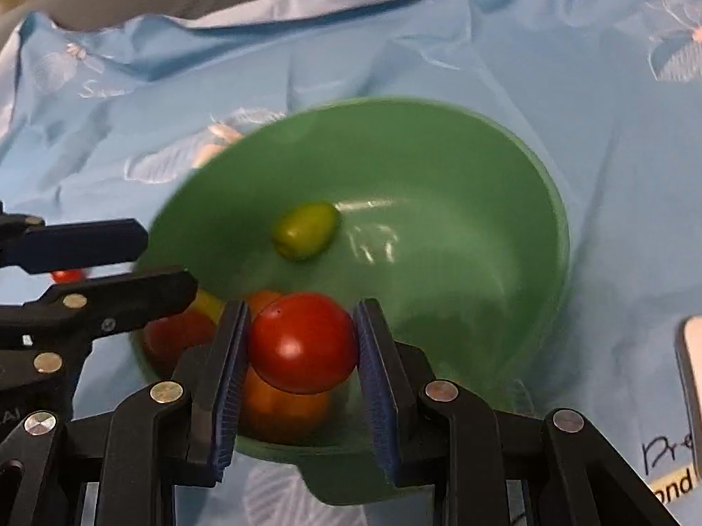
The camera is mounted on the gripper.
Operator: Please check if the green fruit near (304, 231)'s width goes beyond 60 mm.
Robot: no
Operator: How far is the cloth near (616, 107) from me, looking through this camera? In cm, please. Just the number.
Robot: 31.4
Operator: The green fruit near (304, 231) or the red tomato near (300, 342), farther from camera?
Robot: green fruit
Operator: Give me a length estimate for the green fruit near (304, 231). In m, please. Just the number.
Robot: 0.047
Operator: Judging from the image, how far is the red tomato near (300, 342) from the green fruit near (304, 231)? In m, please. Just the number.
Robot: 0.161
